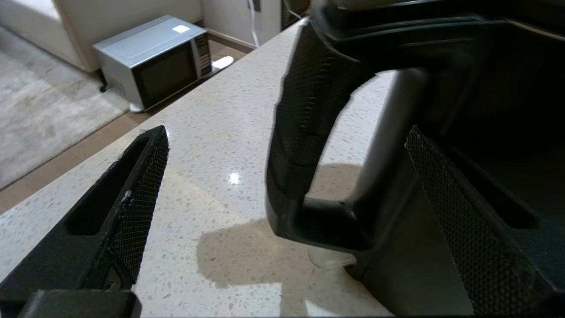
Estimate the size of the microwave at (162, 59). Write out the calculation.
True span ≈ 55.6 cm
Opposite edges: (106, 82), (208, 41)
Span in pixels = √((208 - 106)² + (82 - 41)²) = 110 px
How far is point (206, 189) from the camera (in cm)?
26.8
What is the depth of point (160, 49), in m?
1.483
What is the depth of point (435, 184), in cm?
9.9
